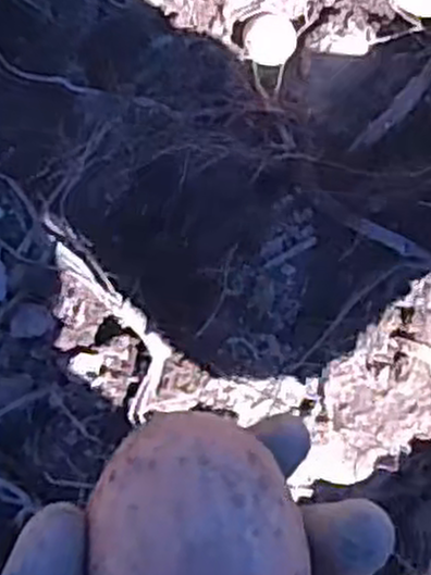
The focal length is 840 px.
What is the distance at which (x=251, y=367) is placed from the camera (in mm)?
466

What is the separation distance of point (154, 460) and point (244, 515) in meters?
0.027

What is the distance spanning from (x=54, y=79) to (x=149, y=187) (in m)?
0.082

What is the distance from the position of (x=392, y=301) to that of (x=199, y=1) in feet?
0.707

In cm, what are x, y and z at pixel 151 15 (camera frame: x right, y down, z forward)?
(-3.9, -16.4, 49.2)

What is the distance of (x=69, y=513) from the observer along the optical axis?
241mm

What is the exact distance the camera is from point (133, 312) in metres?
0.459

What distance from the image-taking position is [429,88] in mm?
457

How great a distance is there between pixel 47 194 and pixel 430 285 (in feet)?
0.767

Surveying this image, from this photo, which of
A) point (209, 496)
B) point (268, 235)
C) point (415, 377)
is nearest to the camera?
point (209, 496)

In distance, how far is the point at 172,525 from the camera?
21.9cm

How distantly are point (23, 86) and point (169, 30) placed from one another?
94 mm

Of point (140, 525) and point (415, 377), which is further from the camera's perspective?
point (415, 377)

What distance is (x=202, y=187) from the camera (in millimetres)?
473

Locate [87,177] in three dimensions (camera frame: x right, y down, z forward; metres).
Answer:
(-0.074, -0.065, 0.490)

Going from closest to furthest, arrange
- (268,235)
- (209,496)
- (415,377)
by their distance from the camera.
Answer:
(209,496) → (268,235) → (415,377)

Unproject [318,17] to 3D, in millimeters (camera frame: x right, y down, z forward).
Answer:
(60, -158, 474)

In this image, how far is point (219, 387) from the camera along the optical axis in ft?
1.521

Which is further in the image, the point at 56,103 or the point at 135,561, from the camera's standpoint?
the point at 56,103

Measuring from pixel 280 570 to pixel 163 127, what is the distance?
0.309 metres

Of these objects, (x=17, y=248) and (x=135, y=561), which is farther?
(x=17, y=248)

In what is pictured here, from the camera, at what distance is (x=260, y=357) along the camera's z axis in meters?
0.467

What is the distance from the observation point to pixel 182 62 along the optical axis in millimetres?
496
